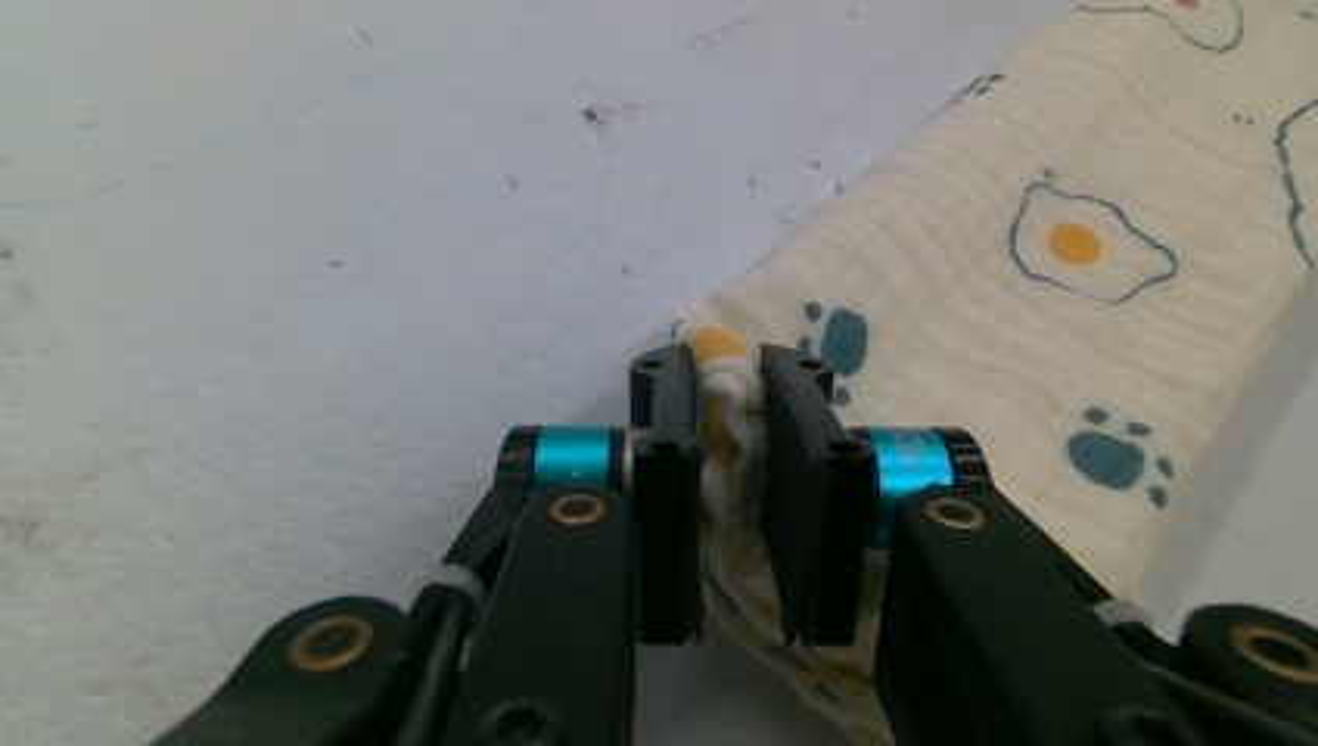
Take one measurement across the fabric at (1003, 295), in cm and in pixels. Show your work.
Physical size: about 8.3 cm
Edge pixels: (896, 159), (1177, 515)
Size in the image = sqrt((1177 - 896)^2 + (515 - 159)^2) = 454 px
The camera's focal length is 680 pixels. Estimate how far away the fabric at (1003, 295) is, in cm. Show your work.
Depth = focal length * physical size / size in the image = 680 * 8.3 / 454 = 12.4 cm
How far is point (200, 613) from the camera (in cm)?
9.6
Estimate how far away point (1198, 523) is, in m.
0.122
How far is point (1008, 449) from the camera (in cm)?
10.6
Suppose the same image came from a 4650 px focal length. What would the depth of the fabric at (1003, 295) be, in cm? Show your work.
Depth = focal length * physical size / size in the image = 4650 * 8.3 / 454 = 85.0 cm
